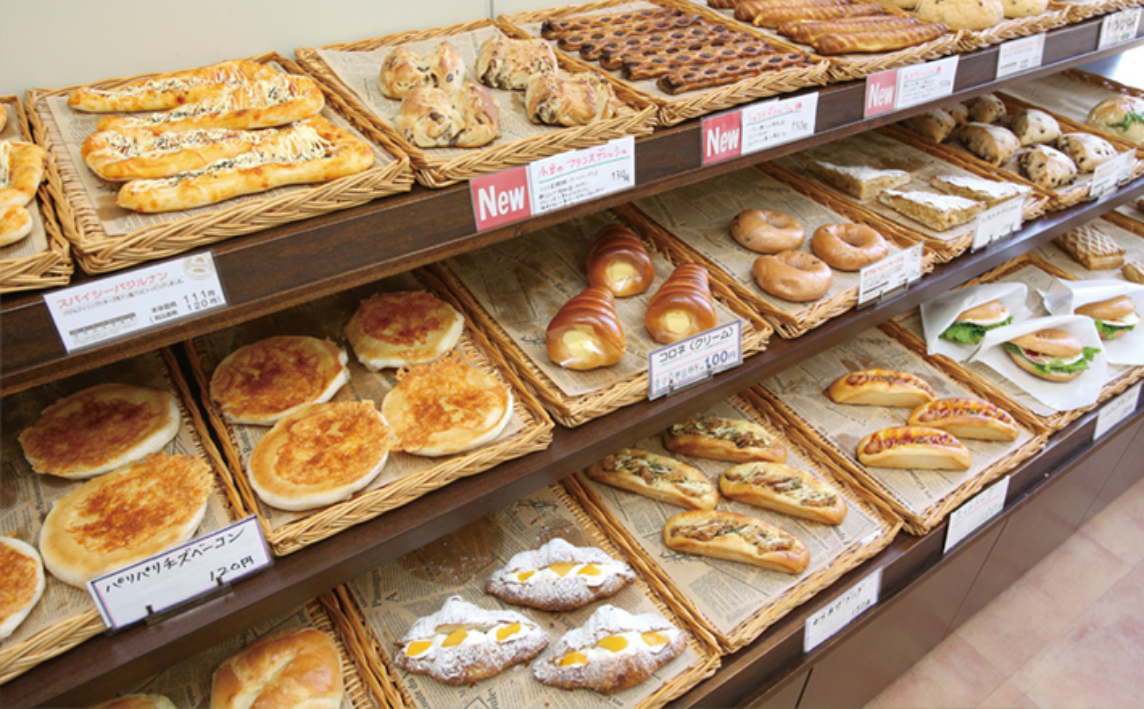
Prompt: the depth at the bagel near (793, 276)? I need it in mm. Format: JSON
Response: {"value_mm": 1004}

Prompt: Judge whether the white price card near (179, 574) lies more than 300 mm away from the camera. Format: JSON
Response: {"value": true}

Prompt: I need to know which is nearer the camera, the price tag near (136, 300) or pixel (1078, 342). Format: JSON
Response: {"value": "price tag near (136, 300)"}

